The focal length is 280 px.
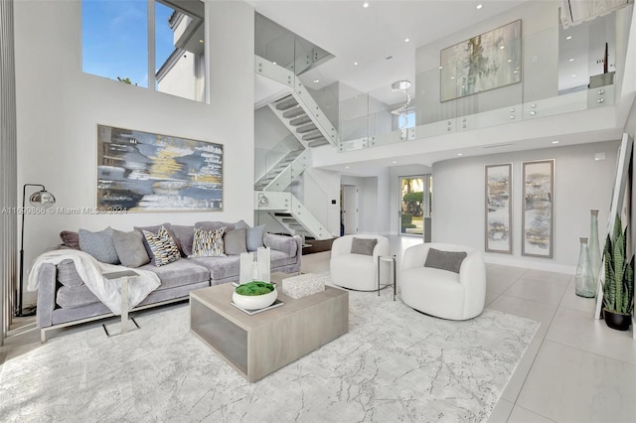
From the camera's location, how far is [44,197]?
3.01m

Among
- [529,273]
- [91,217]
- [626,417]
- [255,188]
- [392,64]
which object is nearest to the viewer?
[626,417]

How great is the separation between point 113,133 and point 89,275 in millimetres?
2277

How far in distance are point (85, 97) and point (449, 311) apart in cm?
527

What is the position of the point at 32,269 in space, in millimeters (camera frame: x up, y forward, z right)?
(-534, 2594, -2622)

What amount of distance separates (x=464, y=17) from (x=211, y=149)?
6090 mm

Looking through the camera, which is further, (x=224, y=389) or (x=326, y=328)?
(x=326, y=328)

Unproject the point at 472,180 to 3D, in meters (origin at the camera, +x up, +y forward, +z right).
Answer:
(0.70, 6.32, 3.46)

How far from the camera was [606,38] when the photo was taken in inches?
165

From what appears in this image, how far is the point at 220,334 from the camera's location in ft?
8.34

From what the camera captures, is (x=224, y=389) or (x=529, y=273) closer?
(x=224, y=389)

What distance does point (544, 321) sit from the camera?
3.06 m

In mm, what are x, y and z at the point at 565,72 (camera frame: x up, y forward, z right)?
(2213, 4512, 3958)

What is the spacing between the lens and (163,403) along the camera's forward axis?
1756 mm

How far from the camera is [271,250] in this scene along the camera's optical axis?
472 centimetres

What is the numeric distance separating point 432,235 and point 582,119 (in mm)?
3692

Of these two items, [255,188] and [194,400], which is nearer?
[194,400]

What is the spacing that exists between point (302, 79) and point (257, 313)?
831 cm

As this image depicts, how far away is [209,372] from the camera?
6.80 feet

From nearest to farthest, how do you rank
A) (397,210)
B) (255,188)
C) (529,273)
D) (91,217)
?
(91,217)
(529,273)
(255,188)
(397,210)

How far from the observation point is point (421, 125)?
601cm

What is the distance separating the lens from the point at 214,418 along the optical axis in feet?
5.35

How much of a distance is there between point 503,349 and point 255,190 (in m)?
5.45
